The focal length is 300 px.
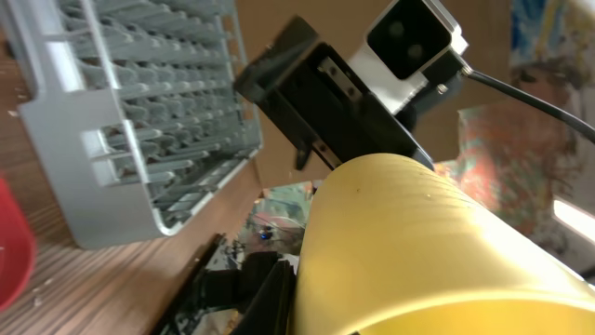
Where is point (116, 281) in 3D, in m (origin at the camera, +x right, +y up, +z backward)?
(-0.227, -0.141, -0.375)

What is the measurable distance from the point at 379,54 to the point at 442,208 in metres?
0.149

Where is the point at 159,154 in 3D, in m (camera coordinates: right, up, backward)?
(-0.218, 0.023, -0.473)

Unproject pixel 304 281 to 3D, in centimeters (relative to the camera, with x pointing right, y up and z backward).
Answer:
(0.2, -2.8, -7.6)

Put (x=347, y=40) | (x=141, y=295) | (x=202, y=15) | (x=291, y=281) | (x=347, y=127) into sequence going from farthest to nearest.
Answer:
(x=347, y=40), (x=202, y=15), (x=141, y=295), (x=347, y=127), (x=291, y=281)

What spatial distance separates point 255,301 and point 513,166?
2.980 meters

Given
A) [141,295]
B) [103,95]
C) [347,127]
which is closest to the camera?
[347,127]

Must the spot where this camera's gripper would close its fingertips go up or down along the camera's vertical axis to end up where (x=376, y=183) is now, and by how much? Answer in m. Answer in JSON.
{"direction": "up", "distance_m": 0.029}

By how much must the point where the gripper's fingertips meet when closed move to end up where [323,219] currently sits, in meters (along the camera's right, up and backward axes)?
(0.009, 0.018, 0.000)

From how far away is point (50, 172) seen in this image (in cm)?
30.4

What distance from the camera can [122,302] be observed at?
0.379 meters

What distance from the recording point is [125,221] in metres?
0.315

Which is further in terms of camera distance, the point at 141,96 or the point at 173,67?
the point at 173,67

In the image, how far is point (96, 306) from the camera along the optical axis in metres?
0.341

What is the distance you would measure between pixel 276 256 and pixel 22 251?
0.327 m

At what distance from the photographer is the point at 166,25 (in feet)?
1.636

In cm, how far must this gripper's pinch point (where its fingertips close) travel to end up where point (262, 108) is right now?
15.6

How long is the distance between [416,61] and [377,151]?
0.212 feet

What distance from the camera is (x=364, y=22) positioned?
2.730 feet

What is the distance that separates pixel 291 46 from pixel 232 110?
0.590 metres

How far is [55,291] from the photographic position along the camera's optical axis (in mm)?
299

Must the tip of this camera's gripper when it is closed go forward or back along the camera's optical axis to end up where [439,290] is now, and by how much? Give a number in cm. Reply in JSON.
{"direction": "back", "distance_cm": 4.1}

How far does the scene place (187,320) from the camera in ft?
1.521

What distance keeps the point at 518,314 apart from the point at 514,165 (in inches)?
114.84

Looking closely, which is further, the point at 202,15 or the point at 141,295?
the point at 202,15

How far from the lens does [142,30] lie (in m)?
0.465

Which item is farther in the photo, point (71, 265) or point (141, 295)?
point (141, 295)
